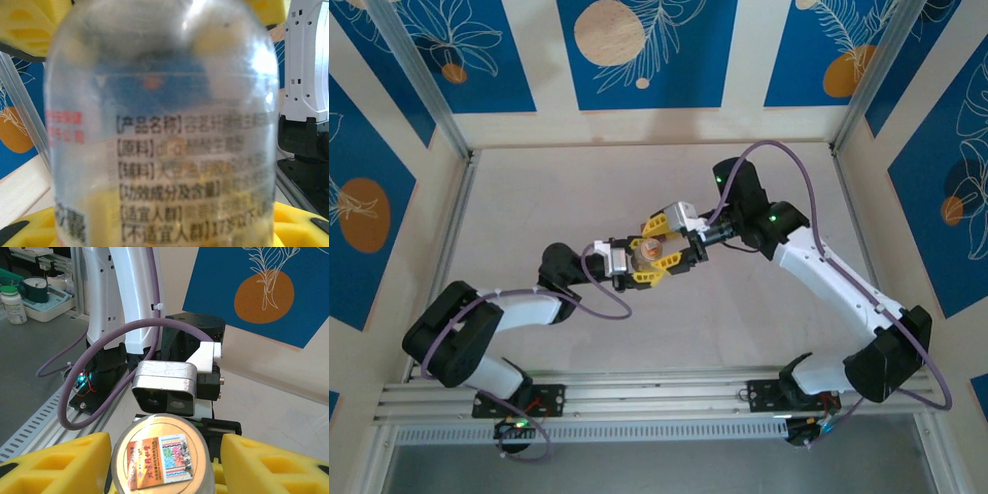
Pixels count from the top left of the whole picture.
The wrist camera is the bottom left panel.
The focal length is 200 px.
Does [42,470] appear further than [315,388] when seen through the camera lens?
No

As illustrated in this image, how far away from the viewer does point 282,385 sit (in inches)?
29.59

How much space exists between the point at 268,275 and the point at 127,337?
48.6 centimetres

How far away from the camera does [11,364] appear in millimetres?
524

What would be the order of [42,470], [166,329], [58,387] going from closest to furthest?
[42,470]
[166,329]
[58,387]

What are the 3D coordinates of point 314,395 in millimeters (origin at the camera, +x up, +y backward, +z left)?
(-92, -740, -559)

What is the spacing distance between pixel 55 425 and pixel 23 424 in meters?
0.061

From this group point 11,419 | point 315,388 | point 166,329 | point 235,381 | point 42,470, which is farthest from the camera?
point 315,388

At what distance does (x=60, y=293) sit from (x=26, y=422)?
0.542 m

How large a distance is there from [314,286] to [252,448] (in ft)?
2.136

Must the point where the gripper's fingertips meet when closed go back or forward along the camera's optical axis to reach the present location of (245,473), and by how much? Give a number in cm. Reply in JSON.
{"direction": "back", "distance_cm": 2.6}

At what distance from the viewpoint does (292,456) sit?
0.069 m

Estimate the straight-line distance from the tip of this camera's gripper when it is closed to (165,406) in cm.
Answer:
4.9

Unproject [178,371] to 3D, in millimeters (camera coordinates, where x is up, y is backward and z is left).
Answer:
(-1, -129, -10)

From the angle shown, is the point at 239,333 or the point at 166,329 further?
the point at 239,333

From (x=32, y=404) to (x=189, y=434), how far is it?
0.483 metres

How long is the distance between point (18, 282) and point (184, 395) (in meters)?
0.832

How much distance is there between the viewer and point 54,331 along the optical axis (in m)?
0.661

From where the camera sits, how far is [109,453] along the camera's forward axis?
9.1 cm

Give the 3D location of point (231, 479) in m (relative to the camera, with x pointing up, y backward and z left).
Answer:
(-0.044, -0.081, -0.027)

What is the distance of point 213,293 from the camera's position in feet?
2.036

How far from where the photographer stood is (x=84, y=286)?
2.362 ft

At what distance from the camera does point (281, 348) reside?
0.668 meters

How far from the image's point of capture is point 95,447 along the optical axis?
0.076 metres

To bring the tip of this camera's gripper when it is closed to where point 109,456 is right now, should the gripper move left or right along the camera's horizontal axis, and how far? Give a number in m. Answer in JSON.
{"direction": "left", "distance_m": 0.026}

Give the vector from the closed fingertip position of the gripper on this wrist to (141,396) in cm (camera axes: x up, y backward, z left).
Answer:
(1.7, -4.0, 1.6)

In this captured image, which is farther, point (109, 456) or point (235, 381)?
point (235, 381)
